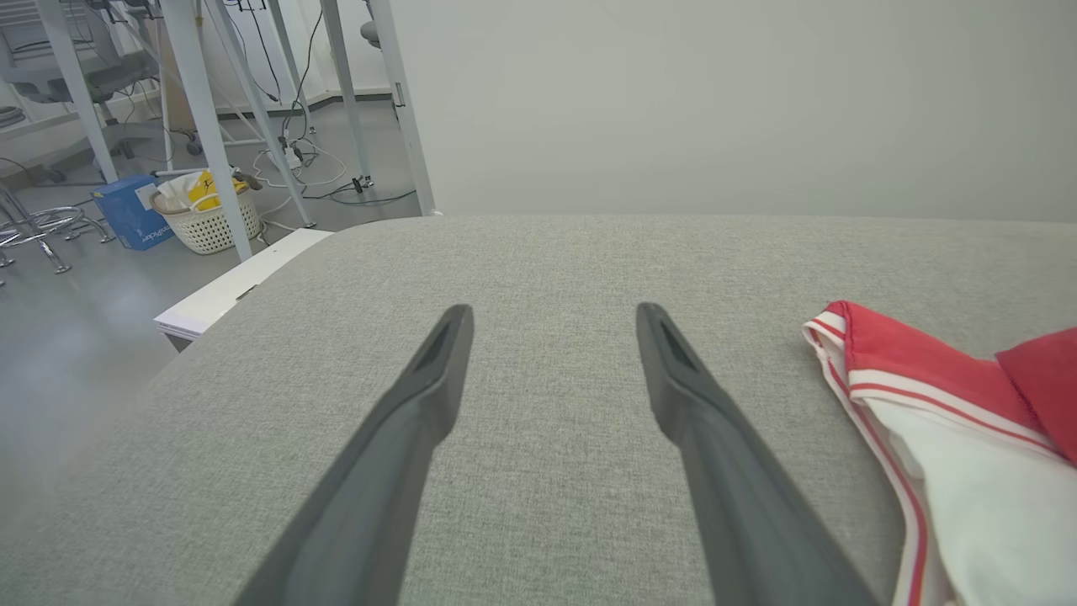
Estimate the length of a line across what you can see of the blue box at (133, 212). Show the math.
Physical span ≈ 23.0 cm
Edges: (121, 178), (146, 249)
Span in the image = √((146 - 121)² + (249 - 178)²) = 75 px
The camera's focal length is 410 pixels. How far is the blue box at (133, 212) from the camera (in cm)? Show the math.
Distance from the camera = focal length × physical span / span in the image = 410 × 23.0 / 75 = 125.7 cm
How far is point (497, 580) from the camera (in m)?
0.163
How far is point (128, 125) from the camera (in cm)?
207.8
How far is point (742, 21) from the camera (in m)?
0.486
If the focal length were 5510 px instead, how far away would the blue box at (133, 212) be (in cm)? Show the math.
Distance from the camera = focal length × physical span / span in the image = 5510 × 23.0 / 75 = 1689.7 cm
